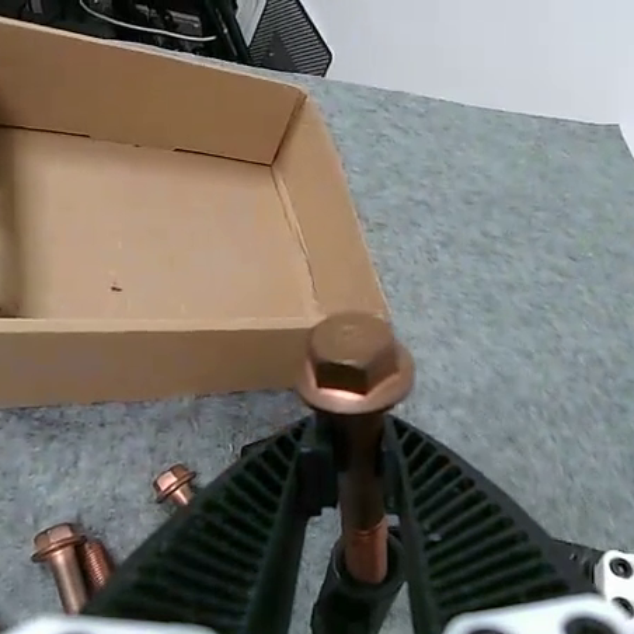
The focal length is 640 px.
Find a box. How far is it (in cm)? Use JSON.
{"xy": [156, 234], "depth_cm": 40.6}
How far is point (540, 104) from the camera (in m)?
0.860
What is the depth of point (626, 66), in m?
0.751
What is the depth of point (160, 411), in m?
0.335
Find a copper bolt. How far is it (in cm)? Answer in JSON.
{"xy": [59, 543], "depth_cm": 27.0}
